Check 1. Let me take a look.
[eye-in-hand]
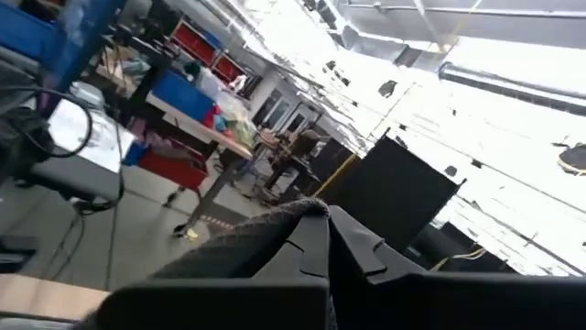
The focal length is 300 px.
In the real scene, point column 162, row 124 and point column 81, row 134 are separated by 182.0cm, point to point.
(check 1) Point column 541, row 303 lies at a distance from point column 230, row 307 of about 3.7cm.
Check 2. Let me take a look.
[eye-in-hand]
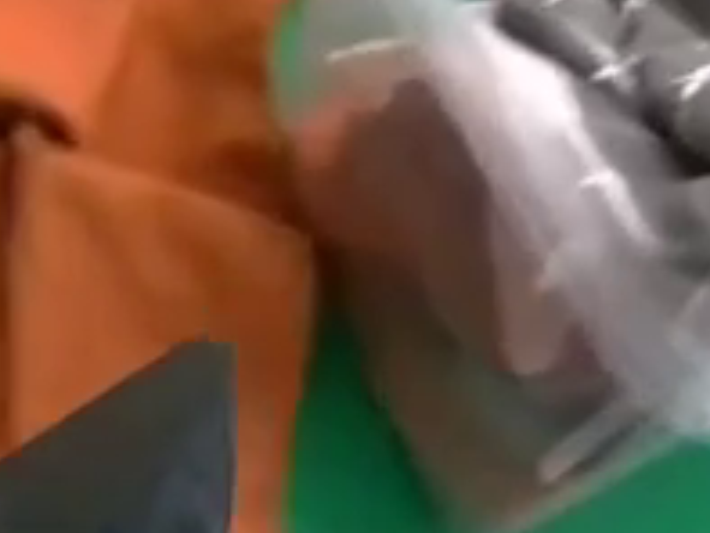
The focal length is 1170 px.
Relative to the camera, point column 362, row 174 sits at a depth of 32.1cm.
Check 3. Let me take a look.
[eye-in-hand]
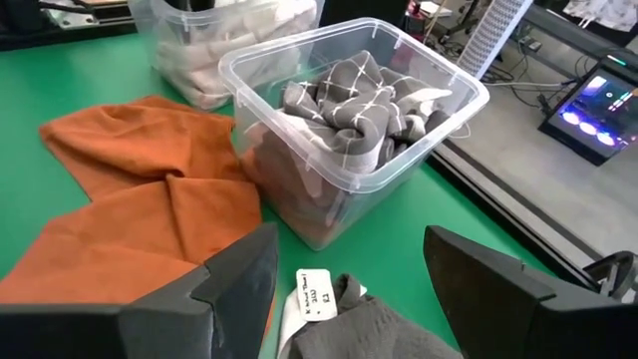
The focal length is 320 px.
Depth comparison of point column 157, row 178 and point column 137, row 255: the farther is point column 157, row 178.
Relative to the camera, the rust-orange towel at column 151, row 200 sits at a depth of 33.4cm.
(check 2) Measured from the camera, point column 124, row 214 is 33.5cm away.
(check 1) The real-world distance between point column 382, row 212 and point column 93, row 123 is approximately 146.3cm.
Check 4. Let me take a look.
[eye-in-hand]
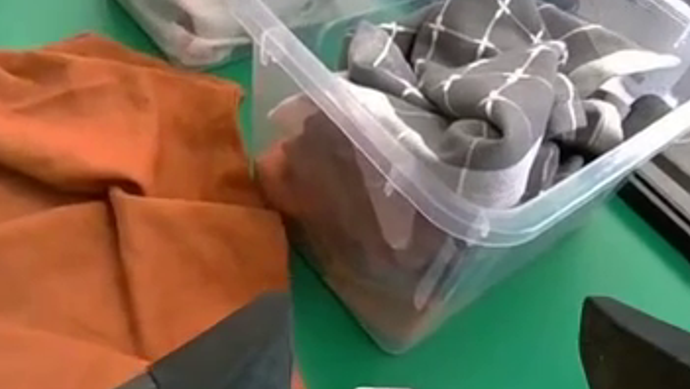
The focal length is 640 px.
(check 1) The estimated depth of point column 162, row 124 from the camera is 265.8cm.
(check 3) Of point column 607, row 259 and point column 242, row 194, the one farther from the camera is point column 607, row 259.
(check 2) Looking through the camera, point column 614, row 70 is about 28.9cm away.
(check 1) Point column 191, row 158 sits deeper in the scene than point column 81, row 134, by 195.0cm.
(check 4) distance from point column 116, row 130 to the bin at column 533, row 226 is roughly 26.2cm
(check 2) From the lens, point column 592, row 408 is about 25.8cm away.
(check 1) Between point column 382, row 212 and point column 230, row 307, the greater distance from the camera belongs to point column 382, row 212.
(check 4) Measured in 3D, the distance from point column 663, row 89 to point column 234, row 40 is 29.3cm.
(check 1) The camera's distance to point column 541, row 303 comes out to 3.5cm.
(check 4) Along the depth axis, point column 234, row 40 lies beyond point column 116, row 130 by 8.7cm.
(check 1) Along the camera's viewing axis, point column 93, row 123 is 102.9cm out.
